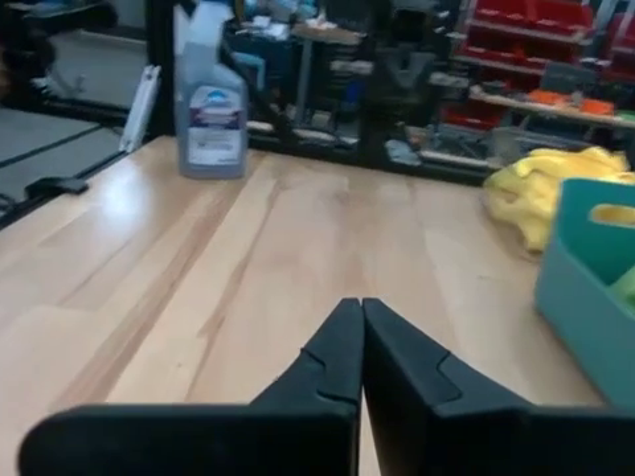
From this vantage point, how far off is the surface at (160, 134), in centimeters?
around 70.6cm
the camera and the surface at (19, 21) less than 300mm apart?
no
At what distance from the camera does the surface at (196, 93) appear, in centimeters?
around 53.1cm
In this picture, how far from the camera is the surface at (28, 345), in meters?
around 0.269m
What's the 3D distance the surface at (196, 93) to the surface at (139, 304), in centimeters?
around 30.9cm
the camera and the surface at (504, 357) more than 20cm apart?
yes
